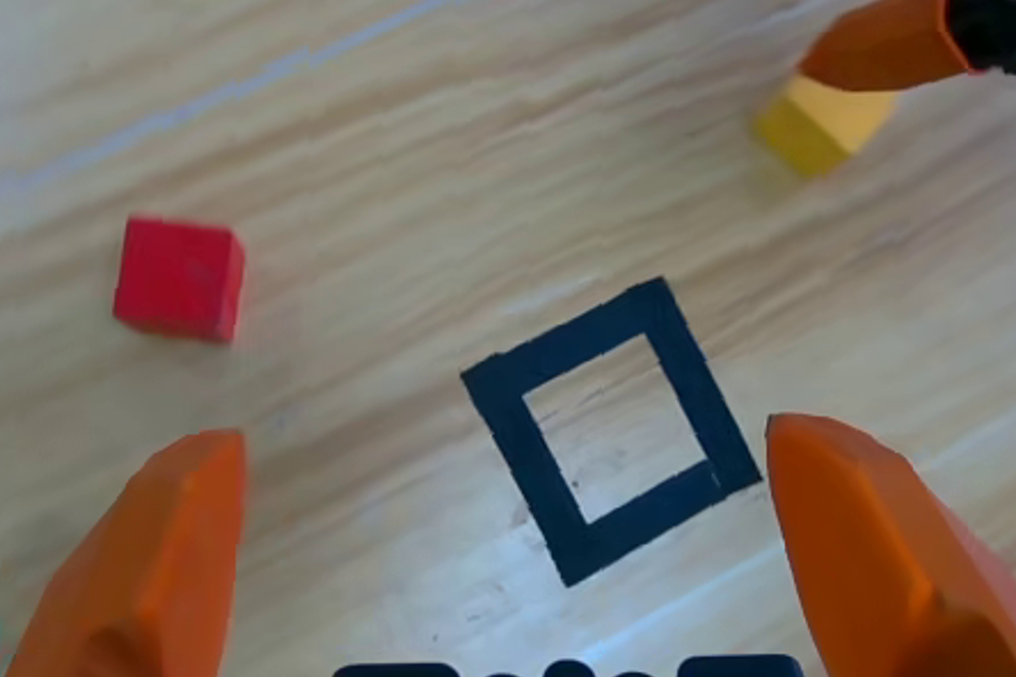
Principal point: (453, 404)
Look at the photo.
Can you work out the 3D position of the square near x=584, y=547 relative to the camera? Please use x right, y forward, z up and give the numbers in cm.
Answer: (5.7, 39.0, -6.2)
